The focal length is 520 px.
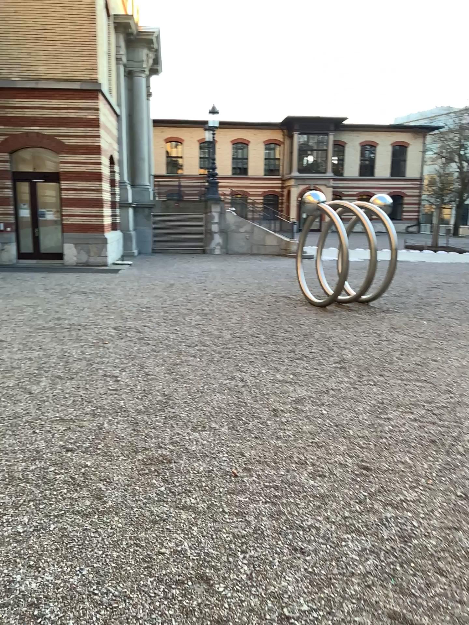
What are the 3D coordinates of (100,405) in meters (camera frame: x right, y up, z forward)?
(-1.13, -0.85, 4.41)

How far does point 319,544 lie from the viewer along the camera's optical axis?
266 centimetres

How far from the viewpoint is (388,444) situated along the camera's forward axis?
3.85 m

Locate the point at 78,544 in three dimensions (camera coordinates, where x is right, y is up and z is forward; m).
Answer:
(-0.78, -1.20, 2.59)

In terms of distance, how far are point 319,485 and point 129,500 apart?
1.16 meters

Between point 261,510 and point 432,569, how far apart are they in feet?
3.02

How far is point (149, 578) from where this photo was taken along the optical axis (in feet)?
7.80

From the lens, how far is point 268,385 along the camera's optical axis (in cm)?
496

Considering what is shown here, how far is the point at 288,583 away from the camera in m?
2.38

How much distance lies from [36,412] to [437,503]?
9.96 feet

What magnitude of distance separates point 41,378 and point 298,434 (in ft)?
8.37

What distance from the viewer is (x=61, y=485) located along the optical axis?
312cm

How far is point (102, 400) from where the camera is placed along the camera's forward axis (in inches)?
178

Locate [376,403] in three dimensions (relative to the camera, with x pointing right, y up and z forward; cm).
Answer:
(128, -87, 466)

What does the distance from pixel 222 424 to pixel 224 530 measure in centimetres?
138

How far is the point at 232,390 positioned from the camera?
4.82m

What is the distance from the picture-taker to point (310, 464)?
3514 millimetres
